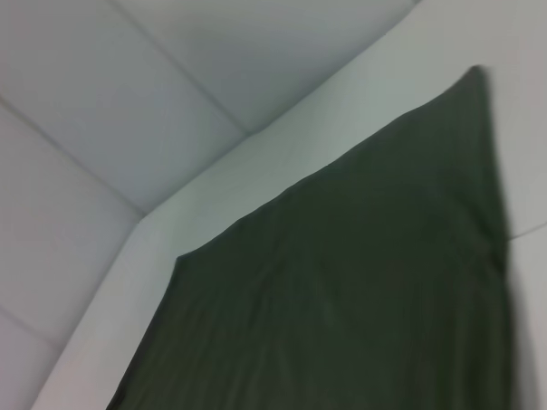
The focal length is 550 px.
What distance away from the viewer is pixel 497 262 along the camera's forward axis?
0.375 meters

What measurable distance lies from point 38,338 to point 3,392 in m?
0.117

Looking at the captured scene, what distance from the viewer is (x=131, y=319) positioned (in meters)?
0.868

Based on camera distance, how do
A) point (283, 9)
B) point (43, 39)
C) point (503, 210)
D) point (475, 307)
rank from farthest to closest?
point (43, 39)
point (283, 9)
point (503, 210)
point (475, 307)

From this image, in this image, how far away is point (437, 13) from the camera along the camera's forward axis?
0.792 metres

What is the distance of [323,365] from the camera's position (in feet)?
1.423

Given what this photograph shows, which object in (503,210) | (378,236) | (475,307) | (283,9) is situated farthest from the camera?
(283,9)

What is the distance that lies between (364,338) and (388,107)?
14.34 inches

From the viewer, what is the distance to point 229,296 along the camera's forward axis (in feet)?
2.139

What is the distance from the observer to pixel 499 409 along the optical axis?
298 mm

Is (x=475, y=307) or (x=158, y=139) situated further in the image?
(x=158, y=139)

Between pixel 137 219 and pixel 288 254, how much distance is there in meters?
0.790

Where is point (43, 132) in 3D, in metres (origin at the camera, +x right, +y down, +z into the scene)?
(-0.508, -0.160, 1.224)

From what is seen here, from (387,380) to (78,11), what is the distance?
89.7 centimetres

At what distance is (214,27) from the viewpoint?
0.961 metres

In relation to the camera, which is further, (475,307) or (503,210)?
(503,210)

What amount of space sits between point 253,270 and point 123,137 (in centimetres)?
64.3

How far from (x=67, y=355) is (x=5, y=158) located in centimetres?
43.3

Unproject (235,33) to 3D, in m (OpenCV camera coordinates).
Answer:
(-0.065, -0.298, 0.957)

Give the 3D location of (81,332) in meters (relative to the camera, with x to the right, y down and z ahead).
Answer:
(-0.356, 0.238, 1.026)

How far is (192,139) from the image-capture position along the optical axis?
1.136m

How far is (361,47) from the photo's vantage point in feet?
3.025

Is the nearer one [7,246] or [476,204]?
[476,204]
